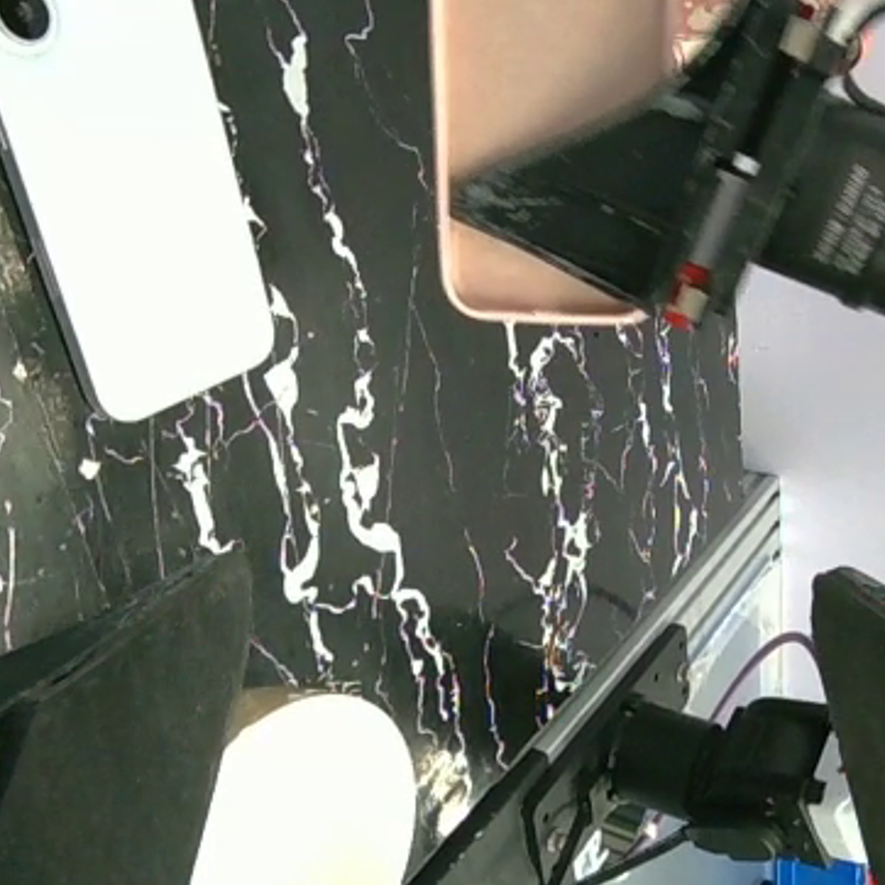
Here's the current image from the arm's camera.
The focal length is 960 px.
> How much reach is still needed along the approach axis to get level with the phone case near (101, 108)?
About 169 millimetres
> Which way should the end effector shift to line up with the phone case near (101, 108), left or right?
Left
